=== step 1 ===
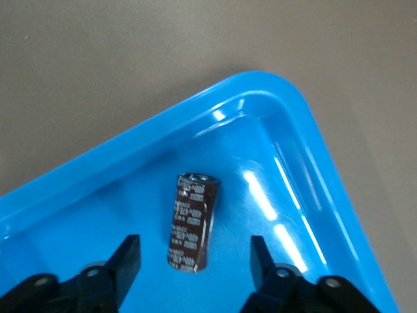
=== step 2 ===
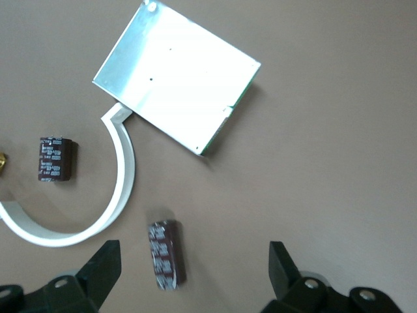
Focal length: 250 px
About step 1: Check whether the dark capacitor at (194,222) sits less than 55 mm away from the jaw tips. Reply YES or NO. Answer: YES.
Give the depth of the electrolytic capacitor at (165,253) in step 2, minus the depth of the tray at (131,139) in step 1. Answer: 96 mm.
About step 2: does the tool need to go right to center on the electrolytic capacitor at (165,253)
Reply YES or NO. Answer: NO.
